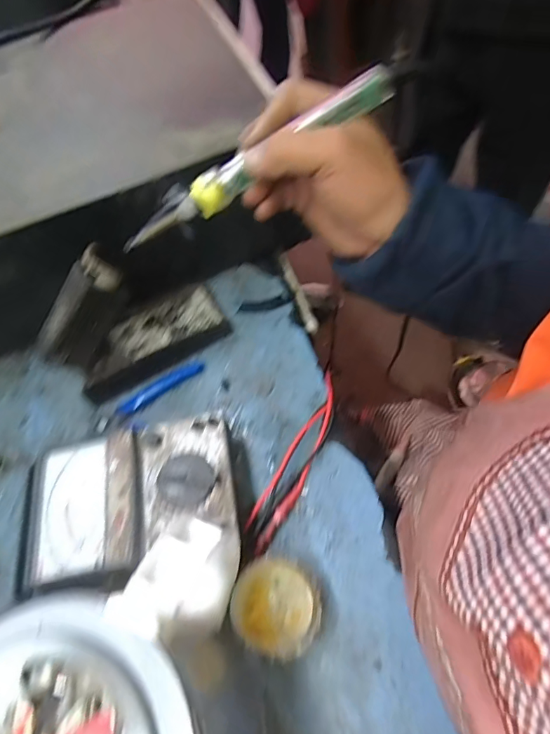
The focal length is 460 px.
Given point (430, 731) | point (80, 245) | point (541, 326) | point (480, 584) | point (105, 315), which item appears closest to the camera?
point (480, 584)

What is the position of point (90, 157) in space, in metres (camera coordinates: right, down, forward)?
(-0.170, -0.193, 0.424)

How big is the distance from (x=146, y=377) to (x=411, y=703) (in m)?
0.346

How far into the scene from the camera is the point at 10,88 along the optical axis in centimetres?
55.8

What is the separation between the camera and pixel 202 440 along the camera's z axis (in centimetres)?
38.1

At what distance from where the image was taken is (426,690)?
300 millimetres

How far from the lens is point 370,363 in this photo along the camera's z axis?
4.158ft

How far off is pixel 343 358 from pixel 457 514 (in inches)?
40.41

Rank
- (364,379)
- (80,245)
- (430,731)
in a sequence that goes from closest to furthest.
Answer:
(430,731)
(80,245)
(364,379)

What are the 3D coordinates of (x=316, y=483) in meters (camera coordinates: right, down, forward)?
(0.035, 0.098, 0.386)

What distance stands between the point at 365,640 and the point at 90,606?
198 mm

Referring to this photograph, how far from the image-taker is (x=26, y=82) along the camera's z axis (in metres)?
0.555

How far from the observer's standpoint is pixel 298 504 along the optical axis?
1.243 feet

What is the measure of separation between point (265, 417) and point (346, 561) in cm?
14.3

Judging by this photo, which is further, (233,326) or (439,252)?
(233,326)

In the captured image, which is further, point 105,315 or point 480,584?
point 105,315

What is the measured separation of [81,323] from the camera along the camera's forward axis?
1.303 feet

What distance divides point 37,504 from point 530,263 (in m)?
0.427

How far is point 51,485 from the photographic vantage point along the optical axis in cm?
38.4

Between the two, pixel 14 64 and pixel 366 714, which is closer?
pixel 366 714

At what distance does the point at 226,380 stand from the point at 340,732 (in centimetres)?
28.8

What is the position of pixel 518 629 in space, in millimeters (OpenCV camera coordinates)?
(90, 97, 171)

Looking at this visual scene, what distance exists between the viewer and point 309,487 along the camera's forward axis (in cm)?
38.5
